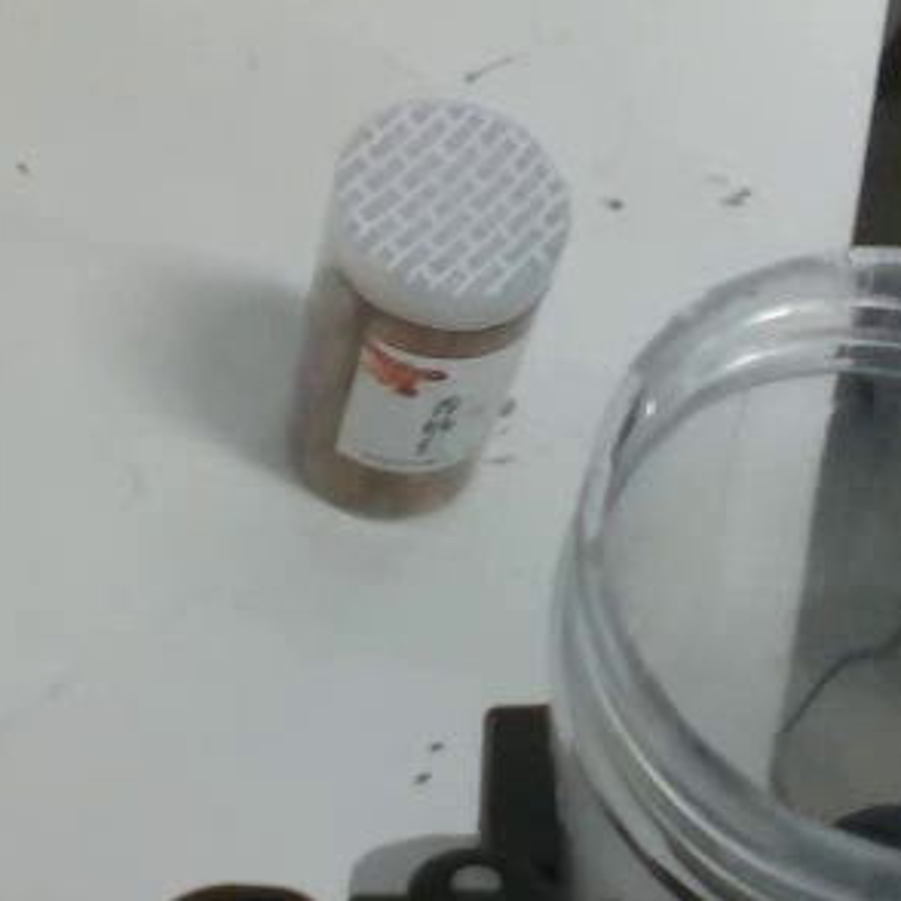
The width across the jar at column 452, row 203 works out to 6cm.
